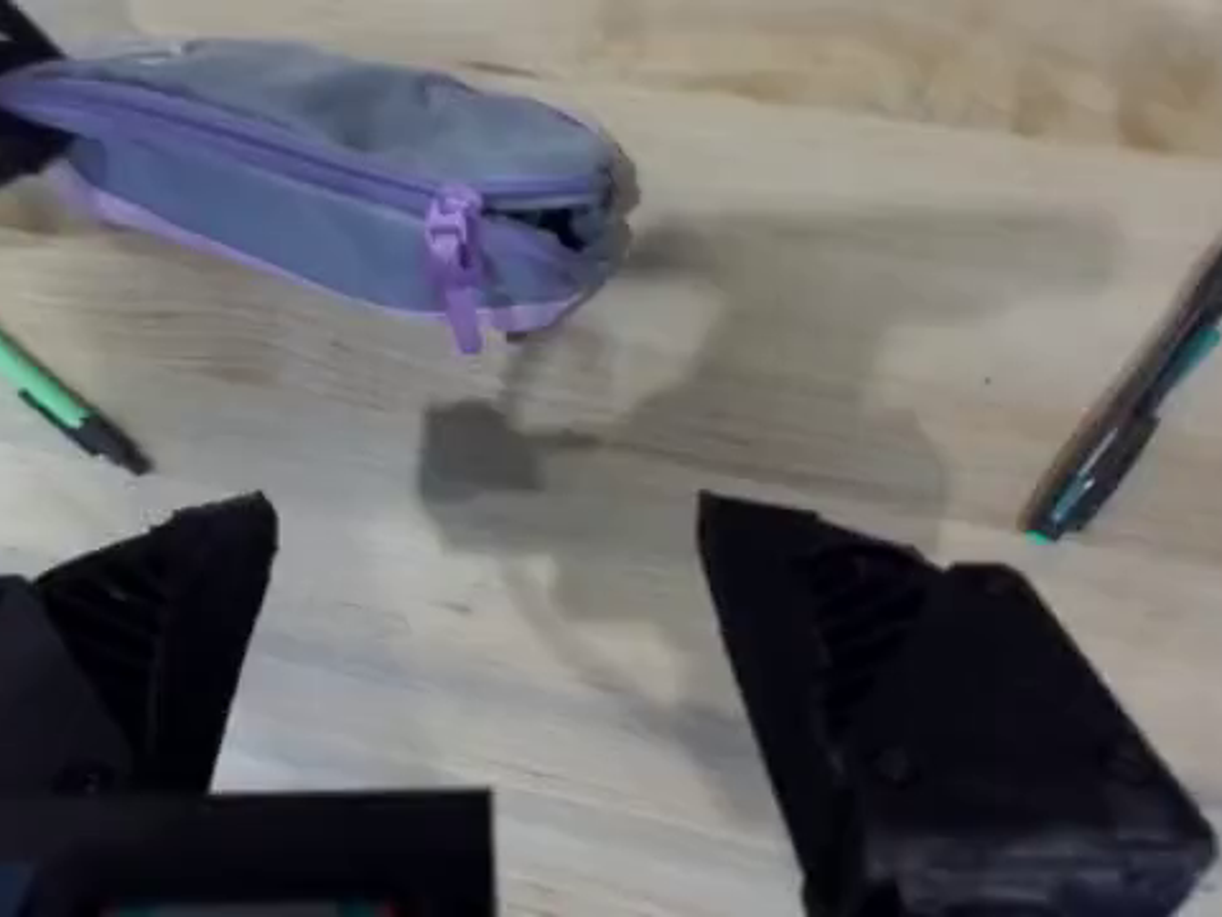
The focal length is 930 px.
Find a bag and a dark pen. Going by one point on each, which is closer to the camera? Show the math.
Bag: pixel (395, 187), depth ≈ 27.2 cm
Dark pen: pixel (1095, 459), depth ≈ 32.2 cm
Depths: 27.2 < 32.2
Answer: bag
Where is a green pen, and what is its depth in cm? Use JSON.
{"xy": [85, 424], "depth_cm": 38.8}
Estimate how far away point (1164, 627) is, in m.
0.333
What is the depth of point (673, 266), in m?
0.348
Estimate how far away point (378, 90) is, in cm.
29.8
